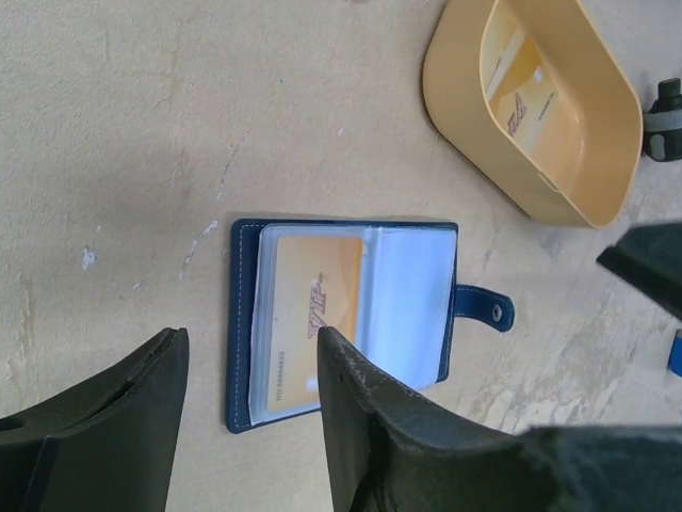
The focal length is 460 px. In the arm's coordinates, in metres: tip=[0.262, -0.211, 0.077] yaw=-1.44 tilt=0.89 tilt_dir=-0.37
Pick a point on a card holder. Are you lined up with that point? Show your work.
Card holder: at (405, 319)
Spot straight below the gripper: (180, 305)
Offset right in the picture: about 0.131 m
Offset up in the picture: about -0.017 m
Picture right, in the arm's axes = (cos(yaw), sin(yaw)) = (cos(-1.44), sin(-1.44)) = (0.130, -0.991)
Picture up, in the arm's axes = (-sin(yaw), cos(yaw)) = (0.991, 0.130)
Move = offset right * picture right + offset up * picture up = 0.131 * (0.130, -0.991) + (-0.017) * (0.991, 0.130) = (0.000, -0.132) m
New position = tip + move = (0.262, -0.211) + (0.000, -0.132) = (0.262, -0.343) m
Length of the move = sqrt(0.000^2 + (-0.132)^2) = 0.132 m
Lined up (within 0.02 m)? 0.132 >= 0.02, so no
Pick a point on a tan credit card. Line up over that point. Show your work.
Tan credit card: at (320, 260)
Spot straight below the gripper: (180, 305)
Offset right in the picture: about 0.068 m
Offset up in the picture: about 0.018 m
Picture right, in the arm's axes = (cos(yaw), sin(yaw)) = (cos(-1.44), sin(-1.44)) = (0.130, -0.991)
Picture up, in the arm's axes = (-sin(yaw), cos(yaw)) = (0.991, 0.130)
Move = offset right * picture right + offset up * picture up = 0.068 * (0.130, -0.991) + 0.018 * (0.991, 0.130) = (0.027, -0.065) m
New position = tip + move = (0.262, -0.211) + (0.027, -0.065) = (0.289, -0.276) m
Length of the move = sqrt(0.027^2 + (-0.065)^2) = 0.070 m
Lined up before the move (within 0.02 m)? 0.070 >= 0.02, so no
